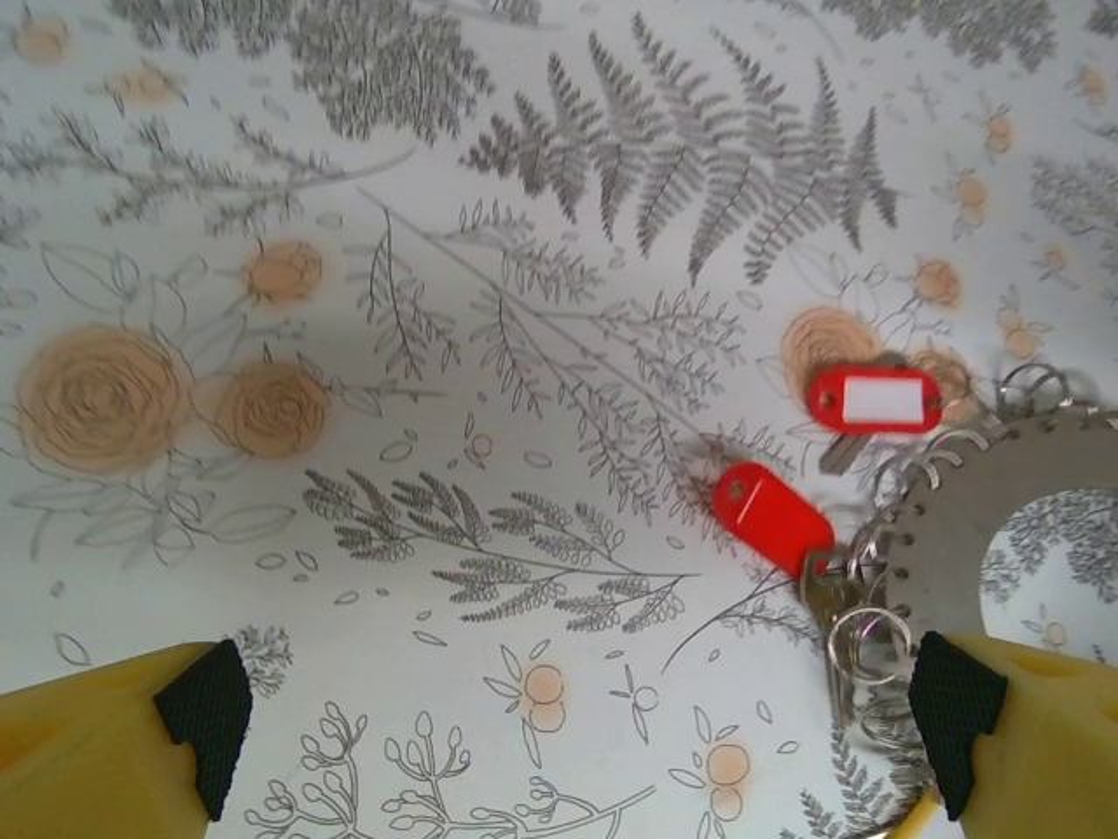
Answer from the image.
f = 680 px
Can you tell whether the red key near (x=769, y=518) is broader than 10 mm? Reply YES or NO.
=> YES.
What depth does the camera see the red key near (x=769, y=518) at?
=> 19.9 cm.
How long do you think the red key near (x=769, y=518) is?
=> 3.6 cm.
